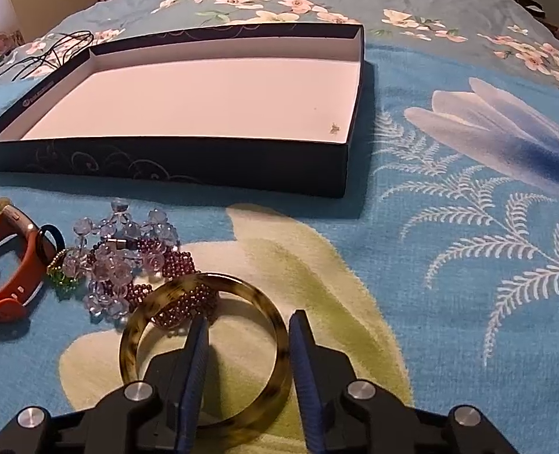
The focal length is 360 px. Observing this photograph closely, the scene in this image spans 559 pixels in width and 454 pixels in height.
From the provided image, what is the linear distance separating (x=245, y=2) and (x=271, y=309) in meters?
0.700

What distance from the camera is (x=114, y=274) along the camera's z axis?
0.482 ft

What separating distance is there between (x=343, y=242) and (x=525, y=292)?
8.7cm

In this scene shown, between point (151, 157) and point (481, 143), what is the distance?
197mm

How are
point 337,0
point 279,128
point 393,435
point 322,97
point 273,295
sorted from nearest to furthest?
point 393,435 → point 273,295 → point 279,128 → point 322,97 → point 337,0

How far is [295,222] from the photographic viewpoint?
16.4 centimetres

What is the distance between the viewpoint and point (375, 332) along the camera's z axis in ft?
0.407

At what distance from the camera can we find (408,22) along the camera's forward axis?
0.661 m

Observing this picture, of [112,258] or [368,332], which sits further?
[112,258]

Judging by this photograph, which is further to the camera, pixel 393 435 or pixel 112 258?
pixel 112 258

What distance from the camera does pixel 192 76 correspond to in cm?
28.6

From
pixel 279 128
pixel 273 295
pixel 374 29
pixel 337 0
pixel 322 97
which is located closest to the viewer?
pixel 273 295

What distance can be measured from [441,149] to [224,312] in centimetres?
15.4

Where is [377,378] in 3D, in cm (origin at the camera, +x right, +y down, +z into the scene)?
(3.5, 5.2, 11.2)

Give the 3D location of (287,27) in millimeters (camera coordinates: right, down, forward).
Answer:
(11, -177, 282)

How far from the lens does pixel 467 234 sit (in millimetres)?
151

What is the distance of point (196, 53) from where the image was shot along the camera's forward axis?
0.311 metres

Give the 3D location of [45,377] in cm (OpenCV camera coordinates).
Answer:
(-9.8, 6.4, 11.8)

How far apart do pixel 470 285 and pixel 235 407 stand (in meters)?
0.104

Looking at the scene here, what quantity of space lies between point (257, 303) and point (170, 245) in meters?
0.055

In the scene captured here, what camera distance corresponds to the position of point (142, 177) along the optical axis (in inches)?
7.66

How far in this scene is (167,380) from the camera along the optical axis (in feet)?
0.258

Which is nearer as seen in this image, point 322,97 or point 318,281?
point 318,281
